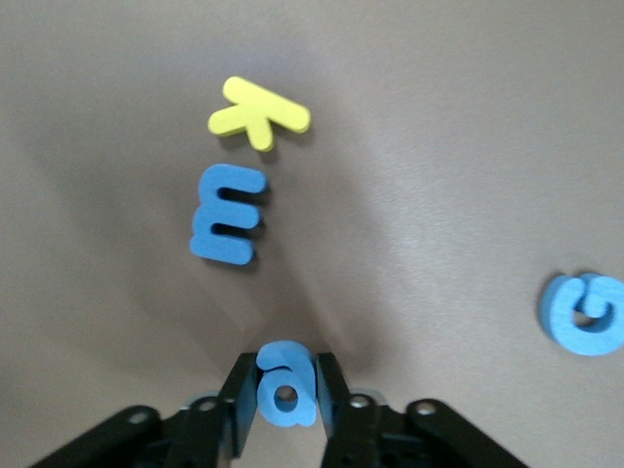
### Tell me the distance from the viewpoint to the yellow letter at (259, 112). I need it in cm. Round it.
14 cm

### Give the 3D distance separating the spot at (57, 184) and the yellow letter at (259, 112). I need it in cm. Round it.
9 cm

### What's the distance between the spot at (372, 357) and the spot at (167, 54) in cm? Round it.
14 cm

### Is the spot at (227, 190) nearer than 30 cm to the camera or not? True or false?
true

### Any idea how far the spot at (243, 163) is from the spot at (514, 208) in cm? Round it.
11 cm

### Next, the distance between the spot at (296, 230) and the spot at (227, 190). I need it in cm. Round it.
3 cm

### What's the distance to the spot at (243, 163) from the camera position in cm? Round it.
15 cm

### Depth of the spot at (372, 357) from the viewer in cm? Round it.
15 cm

